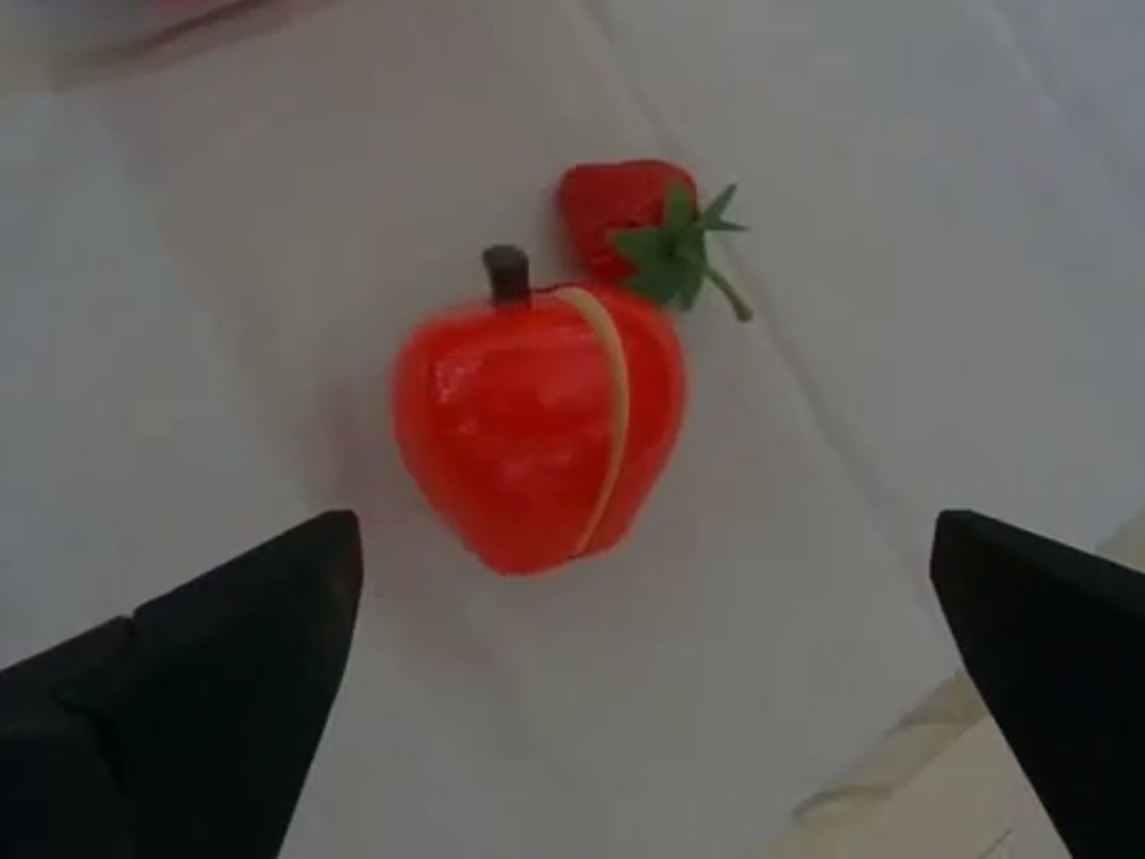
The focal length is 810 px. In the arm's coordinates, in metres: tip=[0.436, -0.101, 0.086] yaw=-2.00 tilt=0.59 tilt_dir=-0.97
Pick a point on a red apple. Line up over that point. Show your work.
Red apple: at (534, 426)
Where the gripper would land: (548, 549)
Gap right in the picture: about -0.006 m
Gap up in the picture: about 0.023 m
Picture right, in the arm's axes = (cos(yaw), sin(yaw)) = (cos(-2.00), sin(-2.00)) = (-0.416, -0.909)
Picture up, in the arm's axes = (-sin(yaw), cos(yaw)) = (0.909, -0.416)
Move = gap right * picture right + gap up * picture up = -0.006 * (-0.416, -0.909) + 0.023 * (0.909, -0.416) = (0.023, -0.004) m
New position = tip + move = (0.436, -0.101) + (0.023, -0.004) = (0.459, -0.105) m
Distance to move = sqrt(0.023^2 + (-0.004)^2) = 0.023 m
Lined up before the move (within 0.02 m)? 0.023 >= 0.02, so no
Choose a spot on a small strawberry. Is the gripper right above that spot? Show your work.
Small strawberry: at (635, 221)
Where the gripper would land: (548, 549)
Gap right in the picture: about 0.021 m
Gap up in the picture: about 0.071 m
Picture right, in the arm's axes = (cos(yaw), sin(yaw)) = (cos(-2.00), sin(-2.00)) = (-0.416, -0.909)
Picture up, in the arm's axes = (-sin(yaw), cos(yaw)) = (0.909, -0.416)
Move = gap right * picture right + gap up * picture up = 0.021 * (-0.416, -0.909) + 0.071 * (0.909, -0.416) = (0.056, -0.049) m
New position = tip + move = (0.436, -0.101) + (0.056, -0.049) = (0.492, -0.150) m
Distance to move = sqrt(0.056^2 + (-0.049)^2) = 0.074 m
Lined up (within 0.02 m)? 0.074 >= 0.02, so no
